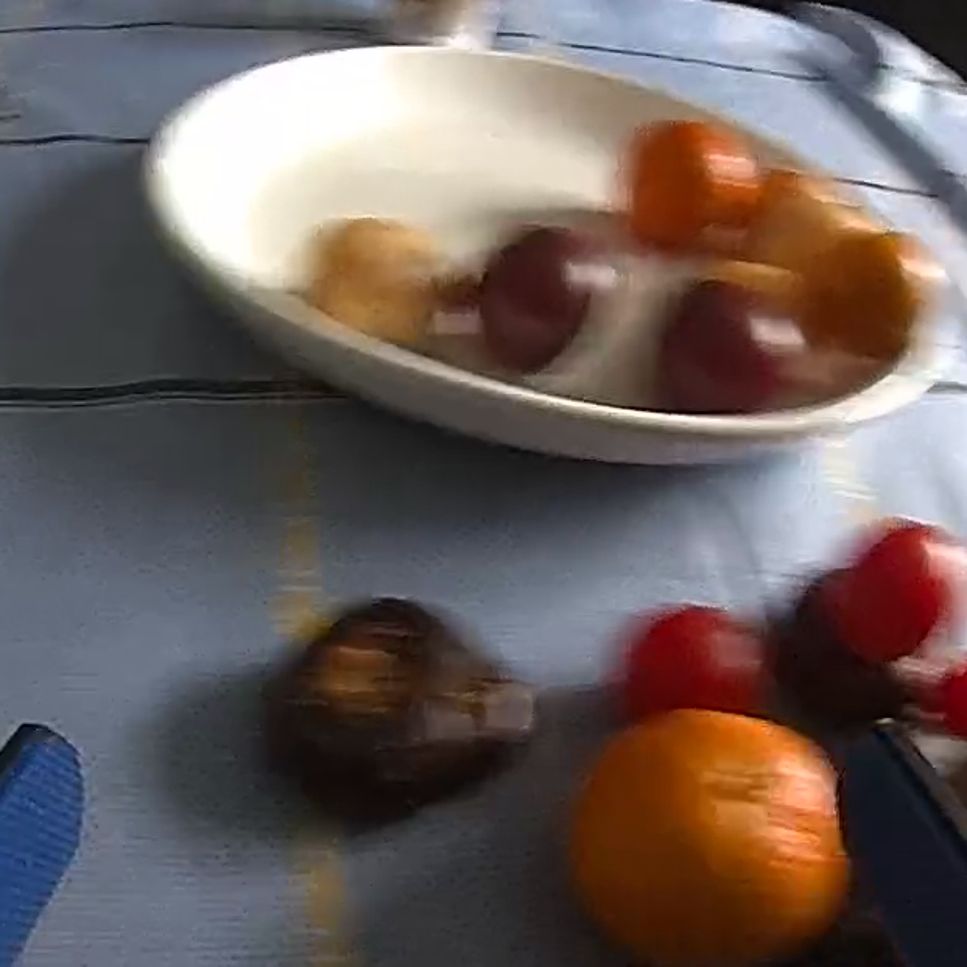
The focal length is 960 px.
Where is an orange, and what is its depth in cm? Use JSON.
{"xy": [701, 835], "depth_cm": 13.9}
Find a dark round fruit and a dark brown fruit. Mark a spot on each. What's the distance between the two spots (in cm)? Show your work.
Dark round fruit: at (545, 279), depth ≈ 24.3 cm
Dark brown fruit: at (390, 715), depth ≈ 16.7 cm
Difference in the image plane ≈ 9.9 cm
Depth difference = 24.3 - 16.7 = 7.6 cm
Straight-line distance = sqrt(difference in the image plane^2 + depth difference^2) = sqrt(9.9^2 + 7.6^2) = 12.5 cm
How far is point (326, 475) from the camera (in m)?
0.237
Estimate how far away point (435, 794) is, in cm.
16.7
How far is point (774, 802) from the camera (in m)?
0.143
